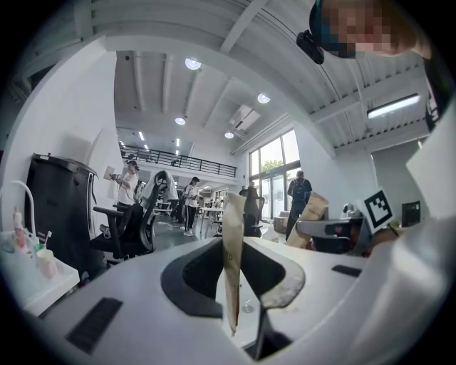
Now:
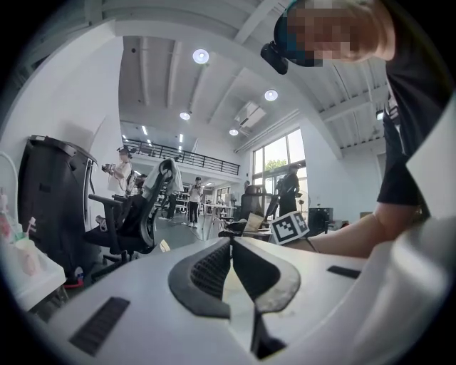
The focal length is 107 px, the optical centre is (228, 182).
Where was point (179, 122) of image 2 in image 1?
[175, 127]
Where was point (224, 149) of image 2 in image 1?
[221, 152]
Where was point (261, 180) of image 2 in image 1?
[257, 181]
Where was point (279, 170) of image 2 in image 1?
[275, 170]
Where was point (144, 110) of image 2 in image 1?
[141, 116]
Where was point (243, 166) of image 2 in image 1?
[240, 168]
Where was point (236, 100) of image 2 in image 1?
[230, 104]
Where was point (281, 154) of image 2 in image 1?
[277, 155]
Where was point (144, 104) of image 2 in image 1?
[140, 110]
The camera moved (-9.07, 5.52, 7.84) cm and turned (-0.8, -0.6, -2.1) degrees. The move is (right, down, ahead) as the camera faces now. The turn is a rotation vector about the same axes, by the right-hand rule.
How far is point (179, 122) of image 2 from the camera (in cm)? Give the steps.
Same point in image 1: (175, 127)
Lens distortion: too large to triangulate
Estimated depth ≈ 548.8 cm
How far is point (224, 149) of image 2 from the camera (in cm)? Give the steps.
Same point in image 1: (221, 152)
Lens distortion: small
Without the rotation = (221, 152) rotated by (0.8, 0.6, 2.1) degrees = (223, 150)
Shift in x = 223 - 224 = -1 px, too small to triangulate
Estimated depth ≈ 673.7 cm
